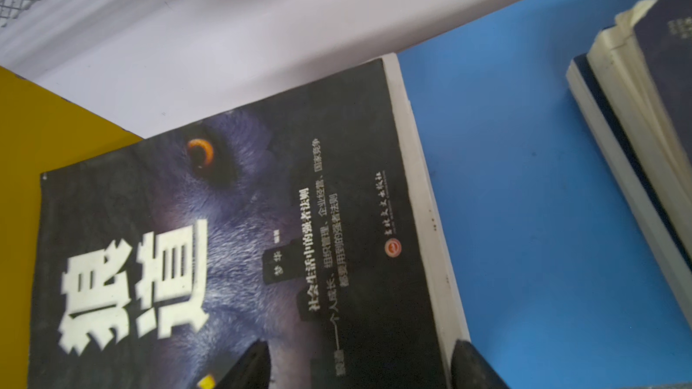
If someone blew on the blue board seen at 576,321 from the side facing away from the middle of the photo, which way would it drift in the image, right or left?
left
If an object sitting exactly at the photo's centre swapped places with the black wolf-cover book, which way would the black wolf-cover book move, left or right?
right
